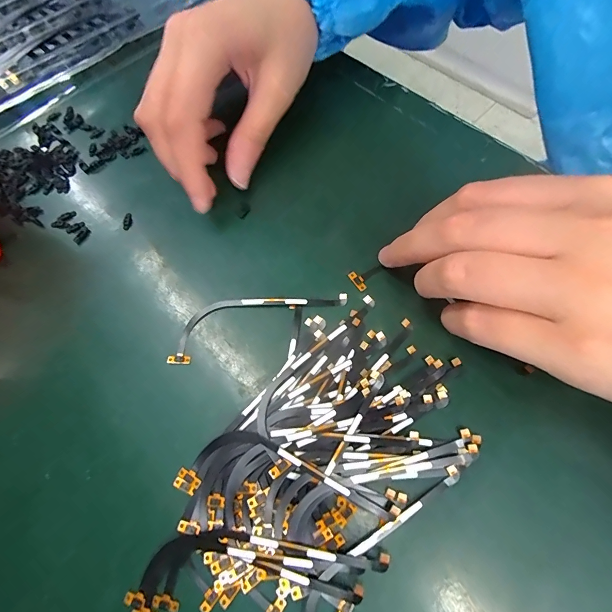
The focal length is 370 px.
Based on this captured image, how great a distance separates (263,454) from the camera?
0.489 feet

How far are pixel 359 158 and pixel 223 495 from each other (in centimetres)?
18.9

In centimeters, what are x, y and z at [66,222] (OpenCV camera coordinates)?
(-13.6, -4.7, 20.9)

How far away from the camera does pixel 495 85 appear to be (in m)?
1.127

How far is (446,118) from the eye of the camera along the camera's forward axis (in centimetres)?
21.5

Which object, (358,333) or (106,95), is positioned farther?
(106,95)

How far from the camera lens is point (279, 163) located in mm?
217

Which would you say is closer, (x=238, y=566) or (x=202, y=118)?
(x=238, y=566)

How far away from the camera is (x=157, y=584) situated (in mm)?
140

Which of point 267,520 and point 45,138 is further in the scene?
point 45,138

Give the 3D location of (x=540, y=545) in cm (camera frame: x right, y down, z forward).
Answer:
(8.6, 8.8, 13.6)

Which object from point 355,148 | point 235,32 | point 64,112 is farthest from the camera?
point 64,112

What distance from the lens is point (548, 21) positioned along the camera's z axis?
0.196 metres

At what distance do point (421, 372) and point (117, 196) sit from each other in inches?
7.65

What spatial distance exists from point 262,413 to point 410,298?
8.6 centimetres

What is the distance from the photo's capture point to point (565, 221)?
0.378 ft

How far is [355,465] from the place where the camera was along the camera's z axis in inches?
5.74

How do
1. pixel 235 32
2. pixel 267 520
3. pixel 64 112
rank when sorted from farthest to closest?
pixel 64 112, pixel 235 32, pixel 267 520

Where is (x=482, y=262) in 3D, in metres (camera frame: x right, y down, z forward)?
(0.059, -0.015, 0.124)

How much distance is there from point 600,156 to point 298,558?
0.844 feet

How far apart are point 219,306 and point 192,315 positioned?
0.55 inches

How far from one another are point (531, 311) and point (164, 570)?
163 millimetres

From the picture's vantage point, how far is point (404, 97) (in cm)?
22.7
